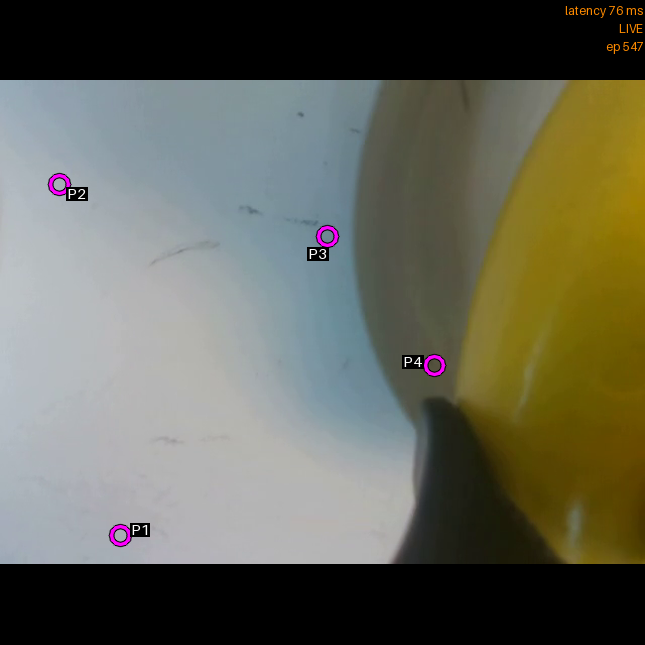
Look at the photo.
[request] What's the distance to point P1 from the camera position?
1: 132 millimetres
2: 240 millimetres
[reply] 2
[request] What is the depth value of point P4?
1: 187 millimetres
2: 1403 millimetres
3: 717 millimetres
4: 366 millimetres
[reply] 1
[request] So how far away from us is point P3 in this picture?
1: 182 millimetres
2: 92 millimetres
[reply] 1
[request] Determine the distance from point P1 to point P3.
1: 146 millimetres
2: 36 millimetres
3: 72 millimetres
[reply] 1
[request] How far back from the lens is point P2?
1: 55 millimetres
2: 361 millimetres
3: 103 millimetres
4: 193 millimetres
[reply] 4
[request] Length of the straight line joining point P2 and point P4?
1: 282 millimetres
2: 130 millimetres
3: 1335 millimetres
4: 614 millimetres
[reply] 2
